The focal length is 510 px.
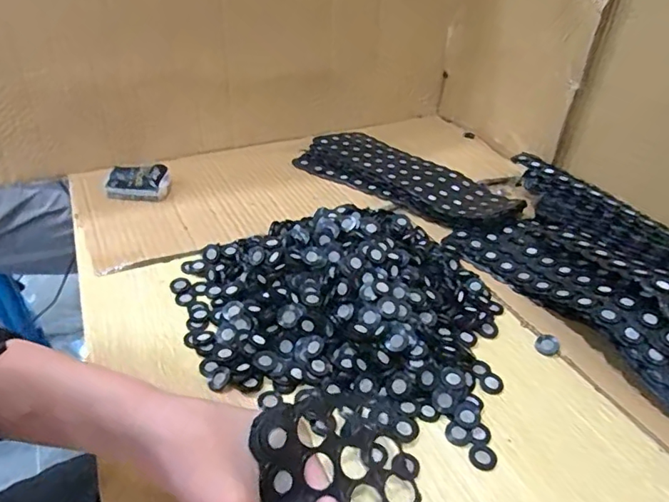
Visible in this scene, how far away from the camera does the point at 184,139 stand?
67.3 centimetres

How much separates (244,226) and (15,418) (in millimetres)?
313

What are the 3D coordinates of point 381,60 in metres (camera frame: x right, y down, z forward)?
(0.073, -0.298, 0.796)

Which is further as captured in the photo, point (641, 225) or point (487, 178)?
point (487, 178)

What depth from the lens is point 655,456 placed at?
0.361 meters

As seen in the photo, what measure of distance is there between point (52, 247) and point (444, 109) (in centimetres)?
79.0

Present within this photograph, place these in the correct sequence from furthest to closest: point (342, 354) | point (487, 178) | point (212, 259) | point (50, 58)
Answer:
point (487, 178), point (50, 58), point (212, 259), point (342, 354)

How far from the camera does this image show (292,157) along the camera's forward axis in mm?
719

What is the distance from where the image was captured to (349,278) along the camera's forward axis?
17.51 inches

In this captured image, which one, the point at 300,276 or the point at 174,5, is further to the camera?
the point at 174,5

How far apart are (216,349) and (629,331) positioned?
1.104 ft

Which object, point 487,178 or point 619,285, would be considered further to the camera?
point 487,178

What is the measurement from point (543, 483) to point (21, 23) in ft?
2.189

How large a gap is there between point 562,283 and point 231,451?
352 mm

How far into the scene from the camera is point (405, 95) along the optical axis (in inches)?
33.10

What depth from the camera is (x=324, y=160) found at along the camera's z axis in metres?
0.696

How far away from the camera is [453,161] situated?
2.358 feet

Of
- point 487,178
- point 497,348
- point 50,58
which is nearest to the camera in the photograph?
point 497,348

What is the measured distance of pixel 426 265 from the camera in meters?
0.494

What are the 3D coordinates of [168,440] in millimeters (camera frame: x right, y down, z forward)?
(-86, 98, 262)

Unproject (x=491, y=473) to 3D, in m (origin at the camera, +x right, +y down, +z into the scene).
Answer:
(0.106, 0.150, 0.342)

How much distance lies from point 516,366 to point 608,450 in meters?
0.088

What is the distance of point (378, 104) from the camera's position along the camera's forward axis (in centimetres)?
82.9
